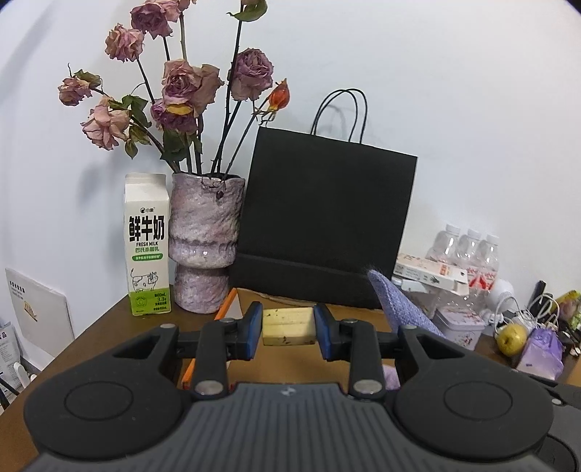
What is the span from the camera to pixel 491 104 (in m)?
0.42

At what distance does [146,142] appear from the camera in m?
0.34

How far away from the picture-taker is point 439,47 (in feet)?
1.32

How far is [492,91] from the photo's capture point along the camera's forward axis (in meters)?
0.42

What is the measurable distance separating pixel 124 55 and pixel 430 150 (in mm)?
571

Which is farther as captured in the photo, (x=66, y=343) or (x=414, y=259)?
(x=66, y=343)

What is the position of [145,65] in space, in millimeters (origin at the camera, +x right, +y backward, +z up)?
(-315, -439, 387)

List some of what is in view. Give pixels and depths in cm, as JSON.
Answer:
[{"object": "milk carton", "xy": [147, 247], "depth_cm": 37.8}, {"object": "black paper bag", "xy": [323, 221], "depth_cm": 40.3}, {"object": "pale wooden block", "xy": [288, 326], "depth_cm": 13.5}]

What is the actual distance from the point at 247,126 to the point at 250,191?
162 millimetres

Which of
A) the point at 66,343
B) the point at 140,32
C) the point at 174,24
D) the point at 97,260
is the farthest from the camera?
the point at 66,343

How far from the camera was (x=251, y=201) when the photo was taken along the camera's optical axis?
40.1cm

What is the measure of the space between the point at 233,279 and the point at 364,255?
211 mm

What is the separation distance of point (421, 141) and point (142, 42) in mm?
534

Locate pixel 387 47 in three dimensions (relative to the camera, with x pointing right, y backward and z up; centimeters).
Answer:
(19.8, -41.6, 39.1)

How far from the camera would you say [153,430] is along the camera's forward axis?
1.58 inches

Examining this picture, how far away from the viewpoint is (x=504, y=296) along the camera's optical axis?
0.46 metres

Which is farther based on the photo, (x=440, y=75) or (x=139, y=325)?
(x=440, y=75)

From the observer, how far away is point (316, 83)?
448 millimetres
